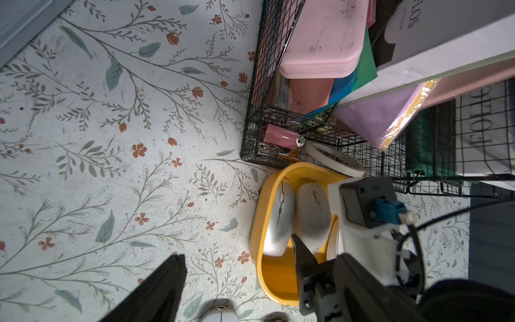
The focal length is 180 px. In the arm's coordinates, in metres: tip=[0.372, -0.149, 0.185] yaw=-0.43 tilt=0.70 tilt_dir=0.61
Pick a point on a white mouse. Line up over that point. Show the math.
White mouse: pixel (279, 229)
Where the gripper would land: (209, 212)
Gap right in the image: about 0.094 m
Gap up in the image: about -0.023 m
Image right, in the arm's axes = (cos(yaw), sin(yaw)) = (cos(-0.43), sin(-0.43)) = (0.909, -0.417)
Image up, in the arm's axes = (-sin(yaw), cos(yaw)) = (0.417, 0.909)
Move = gap right * image right + gap up * image up = 0.094 * (0.909, -0.417) + (-0.023) * (0.417, 0.909) = (0.076, -0.060) m
Target = tip + move = (0.372, -0.149) + (0.076, -0.060) = (0.448, -0.209) m
Length of the move = sqrt(0.076^2 + (-0.060)^2) = 0.097 m
Lined up to begin with (within 0.02 m)? 0.097 >= 0.02, so no
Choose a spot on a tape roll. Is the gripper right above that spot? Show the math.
Tape roll: pixel (353, 169)
Where the gripper would land: (209, 212)
Gap right in the image: about 0.173 m
Gap up in the image: about 0.055 m
Image right, in the arm's axes = (cos(yaw), sin(yaw)) = (cos(-0.43), sin(-0.43)) = (0.909, -0.417)
Image up, in the arm's axes = (-sin(yaw), cos(yaw)) = (0.417, 0.909)
Move = gap right * image right + gap up * image up = 0.173 * (0.909, -0.417) + 0.055 * (0.417, 0.909) = (0.180, -0.022) m
Target = tip + move = (0.372, -0.149) + (0.180, -0.022) = (0.552, -0.171) m
Length of the move = sqrt(0.180^2 + (-0.022)^2) = 0.181 m
Lined up (within 0.02 m)? 0.181 >= 0.02, so no
